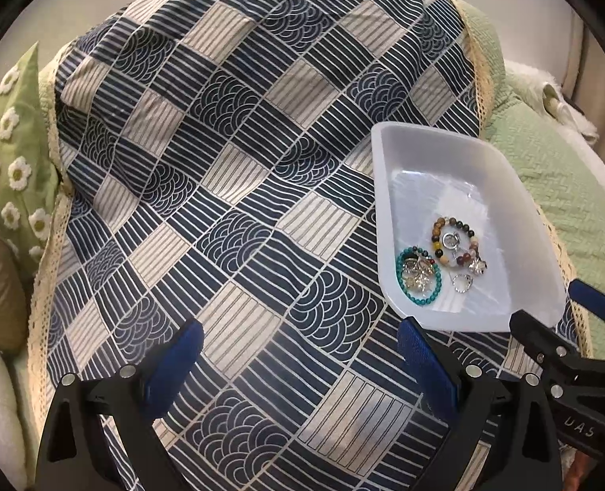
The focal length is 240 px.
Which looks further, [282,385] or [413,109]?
[413,109]

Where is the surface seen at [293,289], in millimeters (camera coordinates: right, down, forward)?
(-8, 43, 234)

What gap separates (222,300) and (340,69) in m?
0.32

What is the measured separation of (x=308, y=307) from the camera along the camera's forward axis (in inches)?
8.79

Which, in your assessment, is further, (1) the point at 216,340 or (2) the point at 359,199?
(2) the point at 359,199

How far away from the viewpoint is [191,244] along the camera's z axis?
276mm

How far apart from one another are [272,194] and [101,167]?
0.28 m

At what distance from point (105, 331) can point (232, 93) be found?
332 mm

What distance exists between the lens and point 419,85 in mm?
276

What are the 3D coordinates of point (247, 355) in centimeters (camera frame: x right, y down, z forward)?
(-4.8, 9.7, 19.7)

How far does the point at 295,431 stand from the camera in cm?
15.6

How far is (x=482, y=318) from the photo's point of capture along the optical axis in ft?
0.45

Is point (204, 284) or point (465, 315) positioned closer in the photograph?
point (465, 315)

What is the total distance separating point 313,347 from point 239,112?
28.8 centimetres

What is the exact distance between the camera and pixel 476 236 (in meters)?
0.26

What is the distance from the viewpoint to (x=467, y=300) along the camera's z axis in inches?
8.37

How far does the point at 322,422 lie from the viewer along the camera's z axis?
0.523 ft

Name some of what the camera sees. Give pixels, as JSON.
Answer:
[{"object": "turquoise bracelet", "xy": [418, 279]}, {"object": "multicoloured bracelet", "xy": [457, 242]}, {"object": "green daisy cushion", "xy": [12, 159]}]
